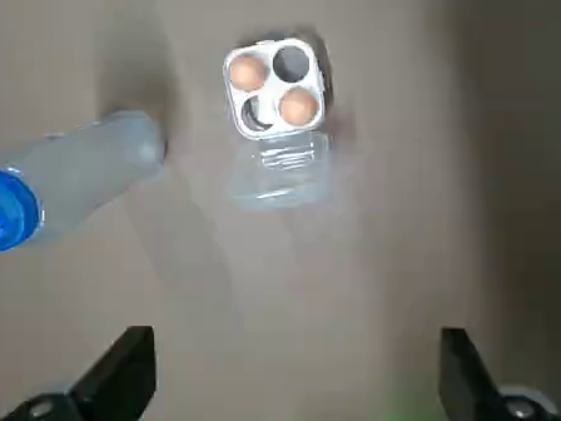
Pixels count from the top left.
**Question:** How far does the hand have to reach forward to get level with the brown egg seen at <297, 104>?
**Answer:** 38.5 cm

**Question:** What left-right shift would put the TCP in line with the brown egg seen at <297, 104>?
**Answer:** left: 3.0 cm

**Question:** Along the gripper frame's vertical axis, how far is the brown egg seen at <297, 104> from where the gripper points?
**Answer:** up: 8.1 cm

